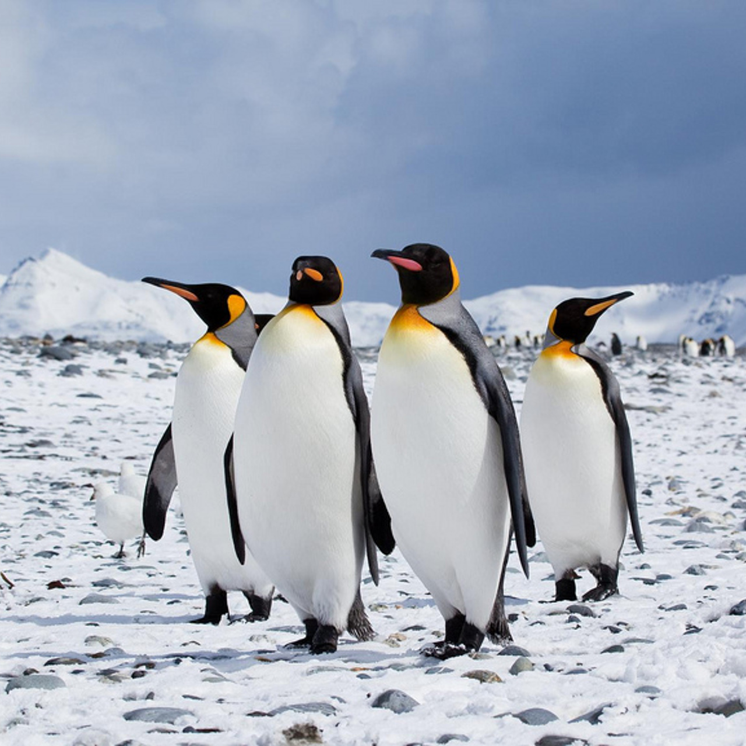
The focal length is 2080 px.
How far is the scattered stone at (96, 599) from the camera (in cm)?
982.8
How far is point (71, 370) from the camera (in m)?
30.172
